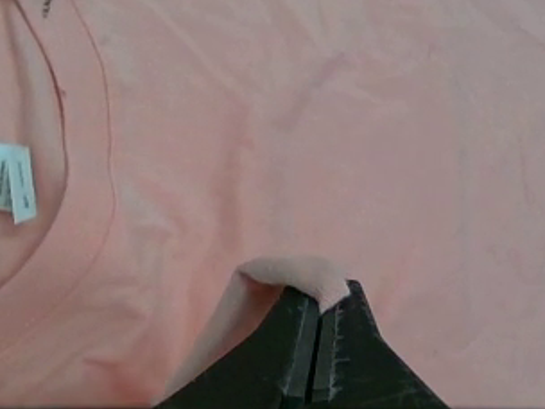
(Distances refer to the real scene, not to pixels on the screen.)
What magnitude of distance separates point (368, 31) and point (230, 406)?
297 millimetres

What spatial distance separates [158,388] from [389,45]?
0.200 metres

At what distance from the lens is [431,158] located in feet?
1.201

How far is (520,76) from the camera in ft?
1.309

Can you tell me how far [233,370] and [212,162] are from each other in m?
0.221

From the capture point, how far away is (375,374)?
0.299 feet

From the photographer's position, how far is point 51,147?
28.1cm

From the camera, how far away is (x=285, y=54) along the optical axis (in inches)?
13.02

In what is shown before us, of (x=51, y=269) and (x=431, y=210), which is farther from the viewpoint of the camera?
(x=431, y=210)

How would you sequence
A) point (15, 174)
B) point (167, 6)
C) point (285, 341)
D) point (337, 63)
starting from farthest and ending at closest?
point (337, 63), point (167, 6), point (15, 174), point (285, 341)

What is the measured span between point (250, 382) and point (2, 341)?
0.204 metres

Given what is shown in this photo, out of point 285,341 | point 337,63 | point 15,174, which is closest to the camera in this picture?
point 285,341

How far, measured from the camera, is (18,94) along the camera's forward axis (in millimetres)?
279

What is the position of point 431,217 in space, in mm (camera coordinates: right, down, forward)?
(84, 7, 363)

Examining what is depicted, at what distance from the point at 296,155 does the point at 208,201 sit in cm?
4.9

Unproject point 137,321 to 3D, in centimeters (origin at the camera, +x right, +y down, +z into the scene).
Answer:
(-5.4, 4.7, 29.1)

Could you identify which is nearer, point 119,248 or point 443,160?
point 119,248

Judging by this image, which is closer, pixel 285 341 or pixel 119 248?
pixel 285 341

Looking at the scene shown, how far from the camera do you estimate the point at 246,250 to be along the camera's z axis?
31.4cm

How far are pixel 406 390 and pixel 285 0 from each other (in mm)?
275

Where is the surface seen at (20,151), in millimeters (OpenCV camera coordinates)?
(-94, -20, 276)

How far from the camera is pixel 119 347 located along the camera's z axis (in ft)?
0.940

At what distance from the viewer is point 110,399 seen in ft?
0.930
